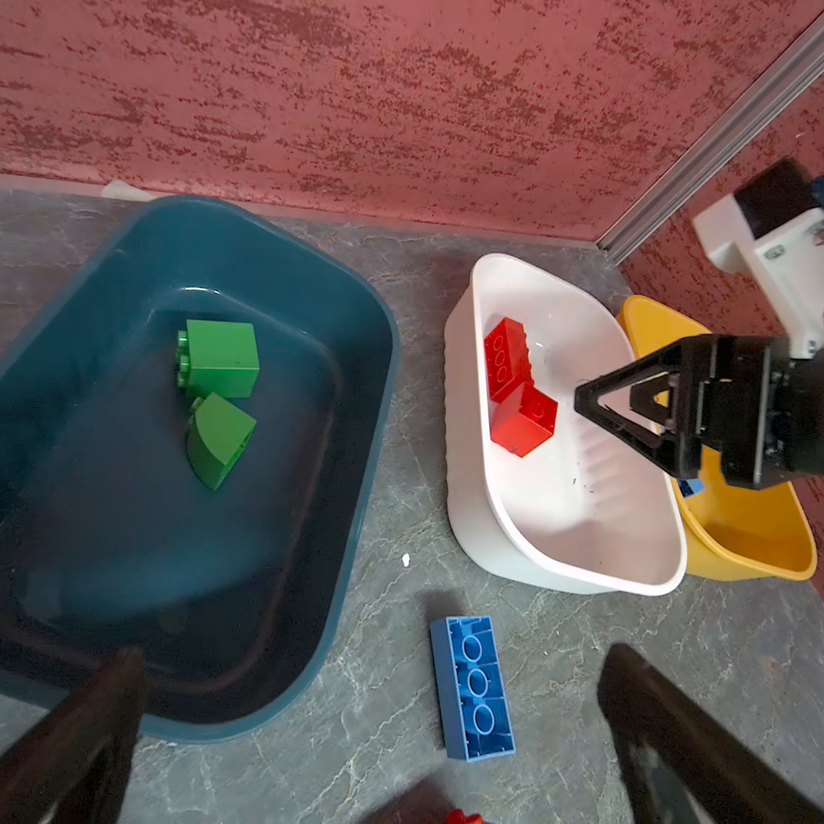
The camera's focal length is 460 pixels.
Q: For avoiding the green brick at <215, 345>, which lateral direction is correct for the gripper?
A: right
Q: From the camera's viewpoint, is the white tub at <567, 516> to the left of the gripper? Answer yes or no.
A: No
Q: would the gripper's fingertips end up short of the green brick at <215, 345> after going 30 cm forward? Answer yes or no.
A: No
Q: From the green brick at <215, 345>, which vertical direction in the image leads to the white tub at <567, 516>? Say up or down.
A: down
